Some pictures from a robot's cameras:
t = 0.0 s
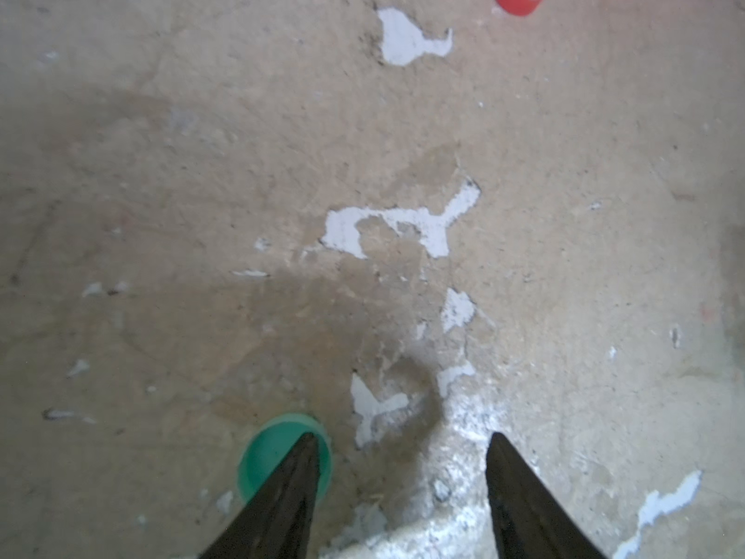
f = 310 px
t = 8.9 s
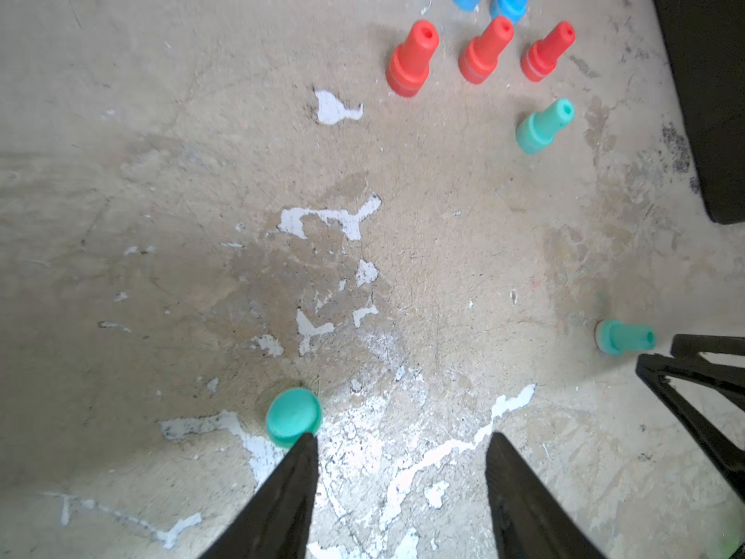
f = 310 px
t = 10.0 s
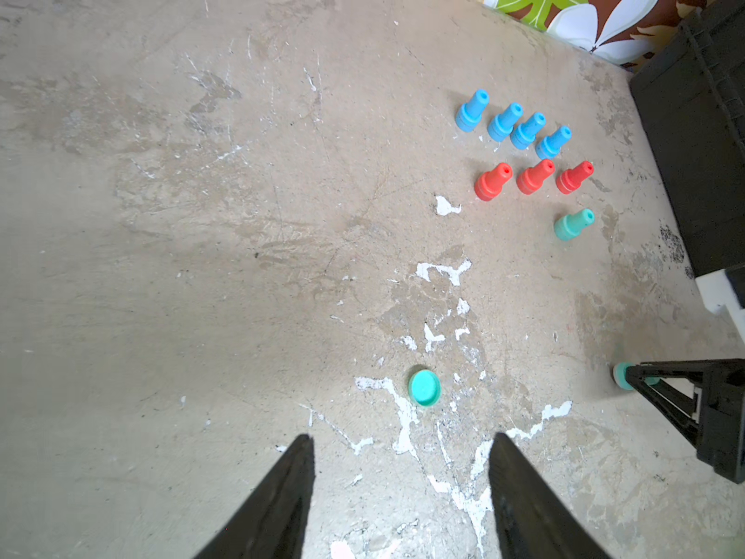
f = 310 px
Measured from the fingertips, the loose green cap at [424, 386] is 6.4 inches away.
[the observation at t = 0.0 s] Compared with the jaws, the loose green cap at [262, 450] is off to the left.
